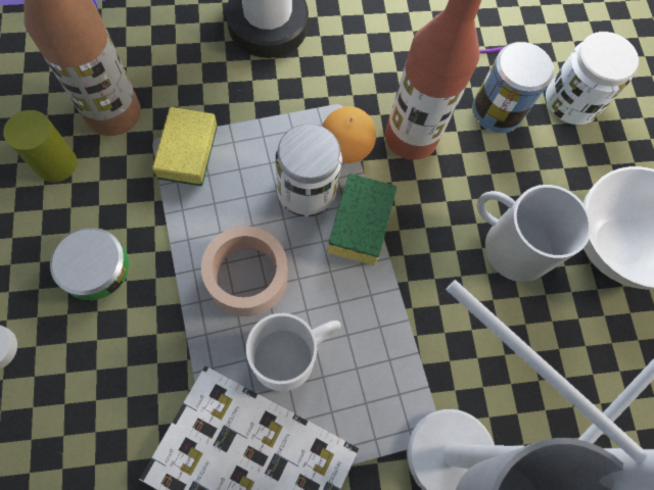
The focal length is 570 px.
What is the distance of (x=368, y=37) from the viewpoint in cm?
84.8

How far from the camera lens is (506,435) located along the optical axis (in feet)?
2.203

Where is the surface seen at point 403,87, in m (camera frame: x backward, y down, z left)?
(-0.671, -0.187, -0.090)

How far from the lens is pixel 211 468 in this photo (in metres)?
0.628

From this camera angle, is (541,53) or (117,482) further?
(541,53)

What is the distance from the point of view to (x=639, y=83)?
850 mm

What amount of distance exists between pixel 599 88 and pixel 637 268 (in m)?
0.241

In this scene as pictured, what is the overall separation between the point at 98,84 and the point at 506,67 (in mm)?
497

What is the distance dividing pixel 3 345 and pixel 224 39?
0.506 metres

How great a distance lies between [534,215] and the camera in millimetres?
743

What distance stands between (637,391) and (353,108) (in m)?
0.481

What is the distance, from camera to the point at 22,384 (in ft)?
2.158

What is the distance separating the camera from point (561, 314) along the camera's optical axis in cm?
72.4

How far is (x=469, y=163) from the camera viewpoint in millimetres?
788

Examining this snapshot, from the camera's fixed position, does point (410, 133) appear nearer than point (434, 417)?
No

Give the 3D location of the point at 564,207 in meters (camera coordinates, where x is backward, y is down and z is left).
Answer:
(-0.691, -0.046, -0.290)

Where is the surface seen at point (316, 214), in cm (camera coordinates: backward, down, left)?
(-73.8, -3.9, 1.4)

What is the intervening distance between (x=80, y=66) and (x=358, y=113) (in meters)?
0.330

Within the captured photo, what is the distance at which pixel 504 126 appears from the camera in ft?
2.572

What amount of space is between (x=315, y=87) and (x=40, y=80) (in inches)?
15.12
